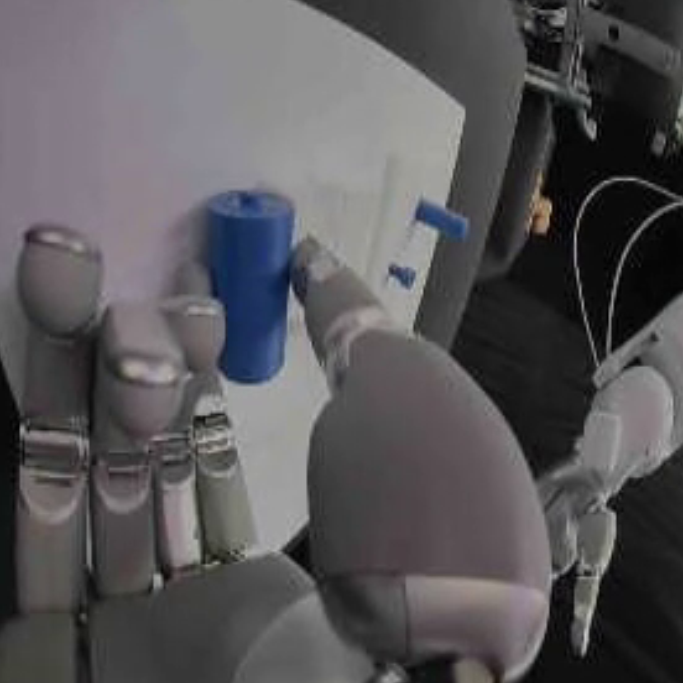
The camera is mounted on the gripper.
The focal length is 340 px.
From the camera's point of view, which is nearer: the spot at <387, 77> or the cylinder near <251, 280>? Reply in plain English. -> Looks like the cylinder near <251, 280>.
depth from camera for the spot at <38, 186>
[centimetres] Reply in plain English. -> The spot at <38, 186> sits about 6.4 cm away.
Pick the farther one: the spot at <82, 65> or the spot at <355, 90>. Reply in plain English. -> The spot at <355, 90>.
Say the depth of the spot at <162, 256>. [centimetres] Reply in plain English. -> I'd say 10.8 cm.
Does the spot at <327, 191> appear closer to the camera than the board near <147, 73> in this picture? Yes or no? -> no
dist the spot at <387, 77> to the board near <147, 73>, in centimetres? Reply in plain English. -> Close to 15.0 cm.
